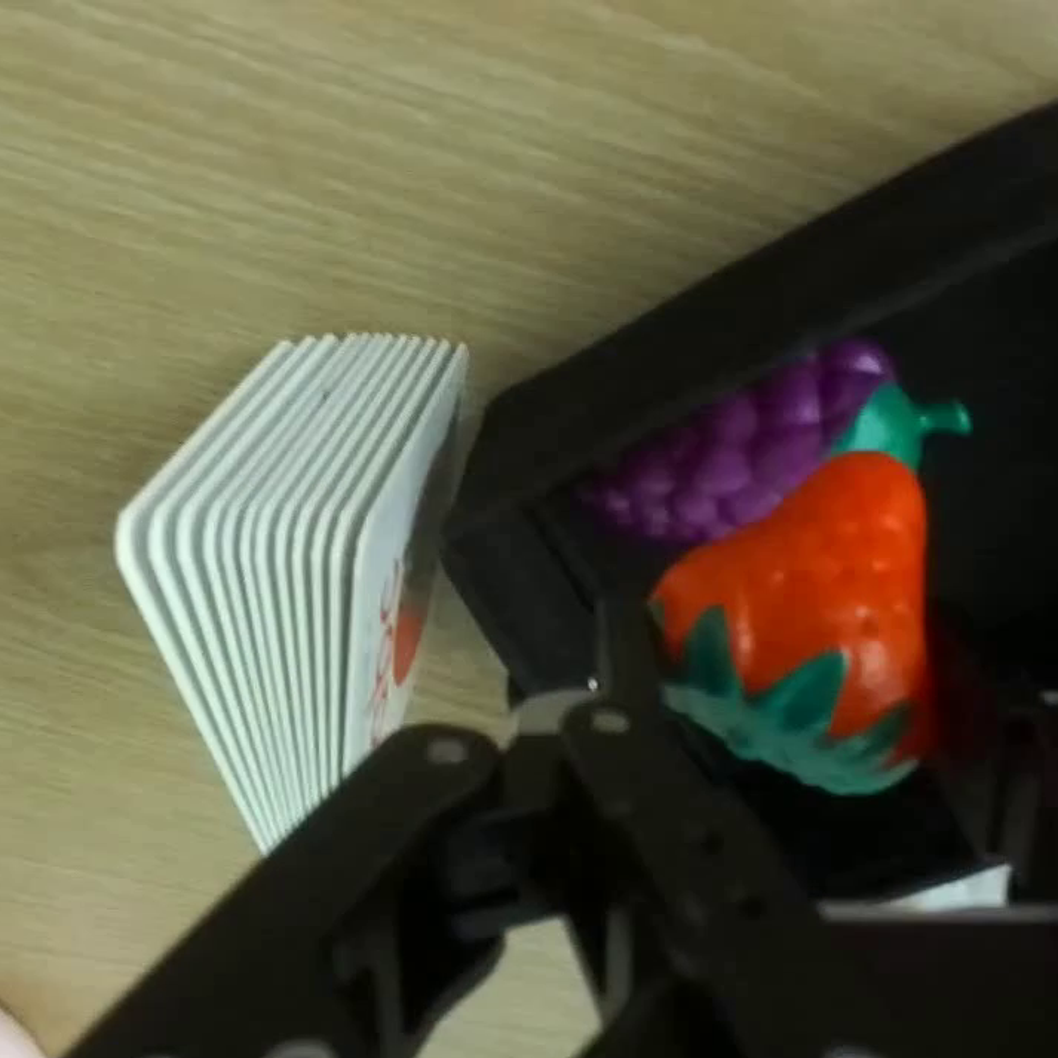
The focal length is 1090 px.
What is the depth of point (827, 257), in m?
0.22
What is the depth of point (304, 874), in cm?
9.8
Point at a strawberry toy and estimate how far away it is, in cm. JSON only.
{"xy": [815, 592], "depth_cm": 14.5}
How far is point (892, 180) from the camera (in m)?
0.24
